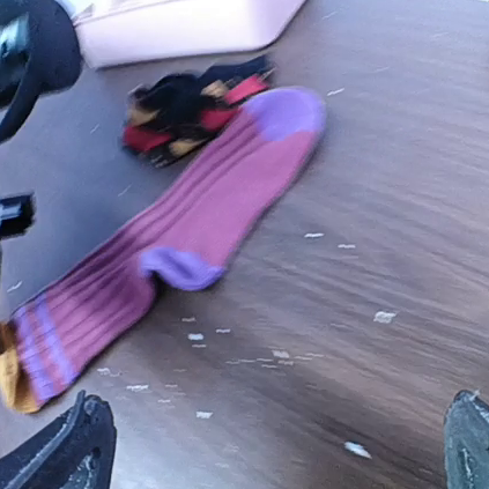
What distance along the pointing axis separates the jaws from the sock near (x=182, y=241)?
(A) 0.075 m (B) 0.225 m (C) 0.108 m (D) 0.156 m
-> D
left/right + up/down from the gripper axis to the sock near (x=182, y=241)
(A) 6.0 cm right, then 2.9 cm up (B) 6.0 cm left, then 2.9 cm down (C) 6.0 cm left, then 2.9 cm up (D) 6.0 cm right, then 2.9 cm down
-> B
